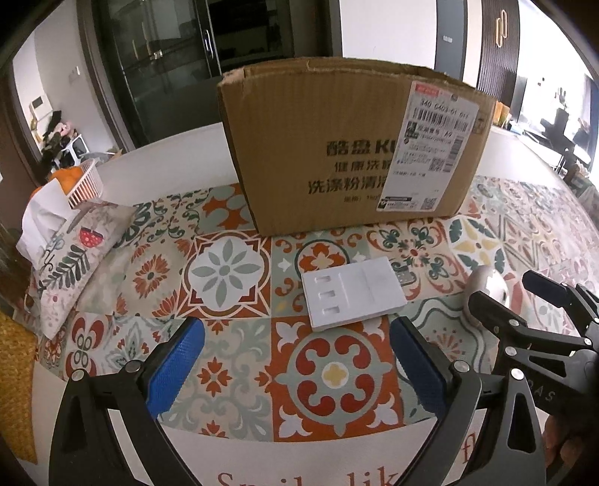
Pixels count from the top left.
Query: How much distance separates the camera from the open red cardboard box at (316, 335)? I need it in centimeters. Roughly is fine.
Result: I don't see any open red cardboard box in this image.
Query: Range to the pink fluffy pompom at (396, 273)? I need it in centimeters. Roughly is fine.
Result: This photo doesn't show any pink fluffy pompom.
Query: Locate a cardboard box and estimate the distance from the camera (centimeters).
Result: (352, 153), 16 cm
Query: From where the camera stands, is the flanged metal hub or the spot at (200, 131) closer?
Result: This image doesn't seem to have a flanged metal hub in it.
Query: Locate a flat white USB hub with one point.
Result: (352, 295)
